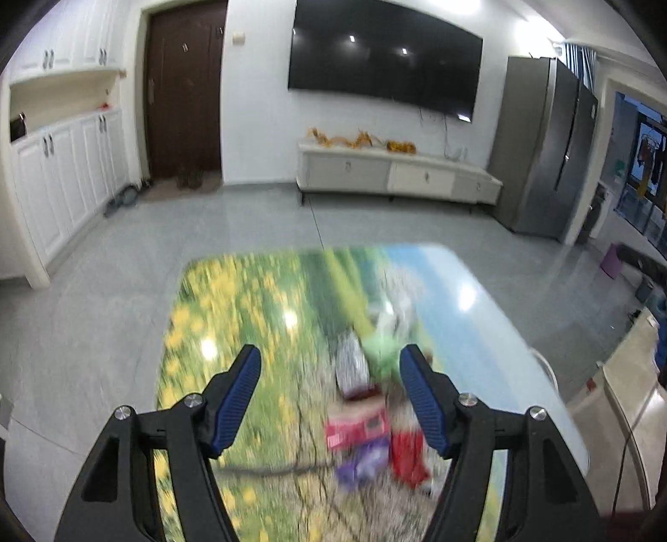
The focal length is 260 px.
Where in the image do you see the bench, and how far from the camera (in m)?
(233, 299), 0.395 m

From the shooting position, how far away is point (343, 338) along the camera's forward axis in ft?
1.175

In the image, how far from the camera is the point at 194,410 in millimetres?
65

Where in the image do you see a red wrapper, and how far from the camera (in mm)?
(409,456), 217 mm

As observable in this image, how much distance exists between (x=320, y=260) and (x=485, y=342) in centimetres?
33.5

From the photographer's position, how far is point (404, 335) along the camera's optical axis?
35.2 centimetres

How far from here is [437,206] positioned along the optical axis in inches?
85.51

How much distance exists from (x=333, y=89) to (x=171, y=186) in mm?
1694

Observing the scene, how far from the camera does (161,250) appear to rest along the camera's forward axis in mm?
1255

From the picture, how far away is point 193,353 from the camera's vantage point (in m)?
0.307

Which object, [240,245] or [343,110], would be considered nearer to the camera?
[240,245]

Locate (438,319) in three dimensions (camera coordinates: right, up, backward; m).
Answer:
(0.175, -0.079, -0.404)

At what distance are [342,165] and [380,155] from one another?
0.954 ft

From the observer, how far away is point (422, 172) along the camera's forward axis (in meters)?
1.842

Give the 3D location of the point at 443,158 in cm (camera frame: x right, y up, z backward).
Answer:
(98.7, 101.2, -204.4)

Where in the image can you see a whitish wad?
(399, 310)

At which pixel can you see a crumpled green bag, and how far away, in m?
(384,355), 0.314 m

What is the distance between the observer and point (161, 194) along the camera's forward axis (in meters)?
1.905

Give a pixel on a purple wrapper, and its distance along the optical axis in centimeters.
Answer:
[365, 461], 21.3 centimeters

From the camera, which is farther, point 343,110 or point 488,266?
point 343,110

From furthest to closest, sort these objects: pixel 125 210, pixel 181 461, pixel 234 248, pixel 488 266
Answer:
pixel 125 210 > pixel 488 266 > pixel 234 248 > pixel 181 461

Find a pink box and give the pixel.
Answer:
(356, 427)

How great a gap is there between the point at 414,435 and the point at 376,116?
2080mm
